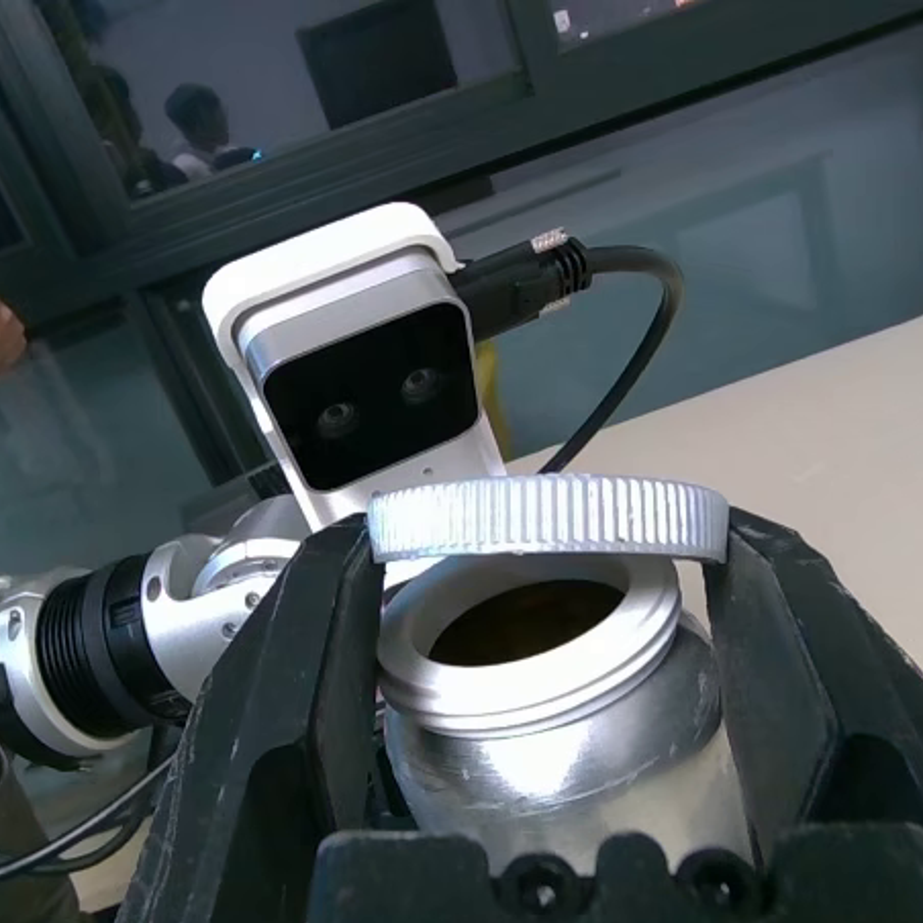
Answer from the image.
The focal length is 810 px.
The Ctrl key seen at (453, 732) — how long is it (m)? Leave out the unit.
not in this picture
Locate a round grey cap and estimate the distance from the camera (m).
(548, 517), 0.115 m
